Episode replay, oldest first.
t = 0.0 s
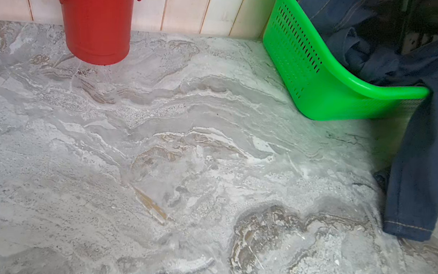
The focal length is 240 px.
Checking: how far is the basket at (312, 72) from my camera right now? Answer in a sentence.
The range from the camera to the basket at (312, 72) is 0.39 m.

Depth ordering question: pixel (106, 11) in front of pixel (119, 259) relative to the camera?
nope

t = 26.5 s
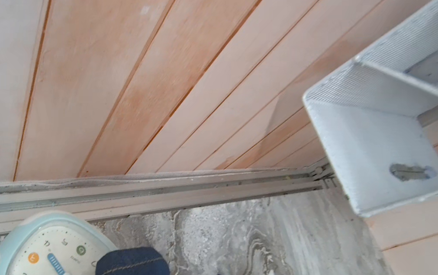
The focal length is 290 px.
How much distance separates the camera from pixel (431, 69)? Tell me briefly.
The camera depth at pixel (431, 69) is 0.40 m.

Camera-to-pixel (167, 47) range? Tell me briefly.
From the lens, pixel (167, 47) is about 0.23 m away.

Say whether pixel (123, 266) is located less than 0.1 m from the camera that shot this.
nope

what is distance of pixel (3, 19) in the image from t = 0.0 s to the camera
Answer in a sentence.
Pixel (3, 19) in the image from t = 0.0 s sits 0.33 m from the camera.

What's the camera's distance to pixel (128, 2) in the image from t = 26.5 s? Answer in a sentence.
Looking through the camera, pixel (128, 2) in the image from t = 26.5 s is about 0.18 m away.

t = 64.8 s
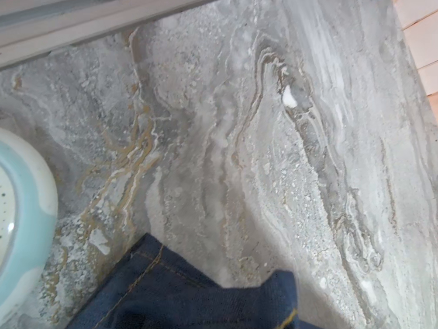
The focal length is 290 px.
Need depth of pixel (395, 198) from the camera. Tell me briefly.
Measured from the camera, pixel (395, 198) is 0.36 m away.

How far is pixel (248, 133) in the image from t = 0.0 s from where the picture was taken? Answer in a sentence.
Pixel (248, 133) in the image from t = 0.0 s sits 0.37 m from the camera.

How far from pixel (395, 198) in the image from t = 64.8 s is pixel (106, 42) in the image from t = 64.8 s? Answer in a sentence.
As the crow flies, pixel (106, 42) in the image from t = 64.8 s to pixel (395, 198) in the image from t = 64.8 s is 0.37 m.

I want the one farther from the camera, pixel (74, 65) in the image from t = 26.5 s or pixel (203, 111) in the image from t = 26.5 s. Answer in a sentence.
Seen from the camera, of pixel (74, 65) in the image from t = 26.5 s and pixel (203, 111) in the image from t = 26.5 s the further one is pixel (203, 111) in the image from t = 26.5 s.

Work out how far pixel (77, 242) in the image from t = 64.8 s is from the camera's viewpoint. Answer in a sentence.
Relative to the camera, pixel (77, 242) in the image from t = 64.8 s sits at a depth of 0.20 m.

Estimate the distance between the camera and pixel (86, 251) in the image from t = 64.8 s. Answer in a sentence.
The z-distance from the camera to pixel (86, 251) in the image from t = 64.8 s is 0.20 m.

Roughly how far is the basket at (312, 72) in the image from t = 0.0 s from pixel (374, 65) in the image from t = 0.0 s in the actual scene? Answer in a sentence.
A straight line from the basket at (312, 72) in the image from t = 0.0 s to pixel (374, 65) in the image from t = 0.0 s would be 0.13 m long.

